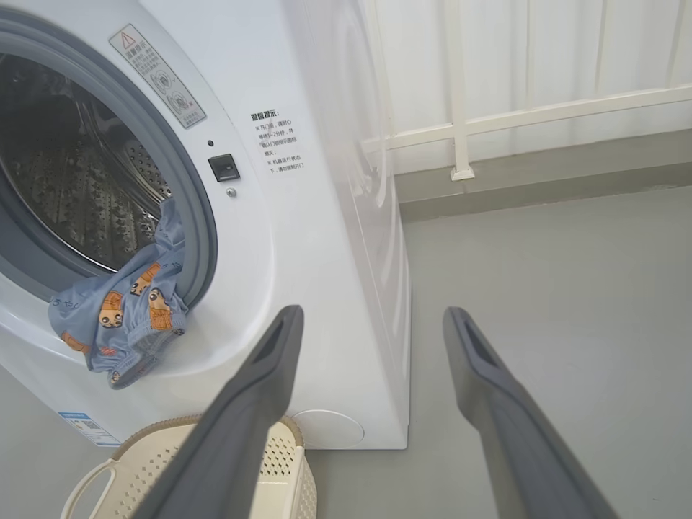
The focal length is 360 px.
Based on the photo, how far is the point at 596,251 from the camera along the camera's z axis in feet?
2.600

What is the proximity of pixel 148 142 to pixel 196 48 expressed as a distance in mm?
97

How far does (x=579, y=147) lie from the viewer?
1.145 m

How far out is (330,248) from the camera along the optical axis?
1.059 feet

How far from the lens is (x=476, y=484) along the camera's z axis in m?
0.444

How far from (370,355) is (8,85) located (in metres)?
0.553

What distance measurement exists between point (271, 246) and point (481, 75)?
0.989 m

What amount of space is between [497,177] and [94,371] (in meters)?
1.087

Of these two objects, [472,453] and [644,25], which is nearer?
[472,453]

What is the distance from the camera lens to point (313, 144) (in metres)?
0.276

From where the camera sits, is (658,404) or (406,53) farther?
(406,53)

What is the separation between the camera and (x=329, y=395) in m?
0.440

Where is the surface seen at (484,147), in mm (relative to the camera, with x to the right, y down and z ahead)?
(457, -372, 1183)

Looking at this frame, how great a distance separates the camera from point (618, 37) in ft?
3.077

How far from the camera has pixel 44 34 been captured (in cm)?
28.3

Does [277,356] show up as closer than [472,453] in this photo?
Yes

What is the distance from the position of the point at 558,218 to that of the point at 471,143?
394 mm

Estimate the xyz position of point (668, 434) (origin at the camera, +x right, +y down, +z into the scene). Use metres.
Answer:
(0.433, 0.234, 0.427)

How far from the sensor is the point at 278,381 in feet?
0.270

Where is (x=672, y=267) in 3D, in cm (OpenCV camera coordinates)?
(67.2, 1.5, 68.4)

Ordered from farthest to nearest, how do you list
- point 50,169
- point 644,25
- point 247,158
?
1. point 644,25
2. point 50,169
3. point 247,158

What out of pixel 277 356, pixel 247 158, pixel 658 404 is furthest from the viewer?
pixel 658 404

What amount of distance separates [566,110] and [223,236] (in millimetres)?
1109
